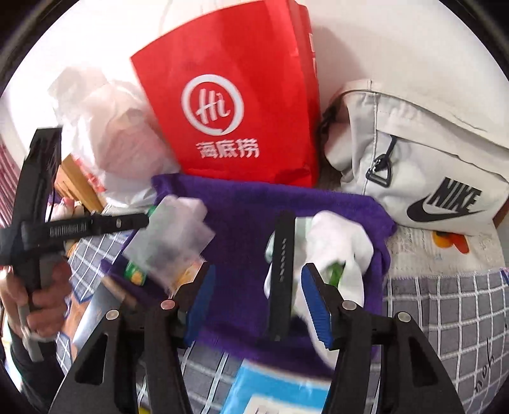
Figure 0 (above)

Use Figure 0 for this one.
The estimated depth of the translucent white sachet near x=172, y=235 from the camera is 0.25 m.
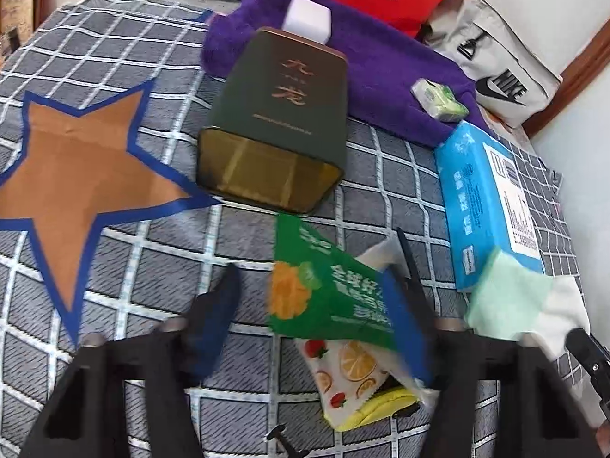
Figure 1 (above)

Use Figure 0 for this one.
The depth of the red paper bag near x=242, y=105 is 0.20 m.
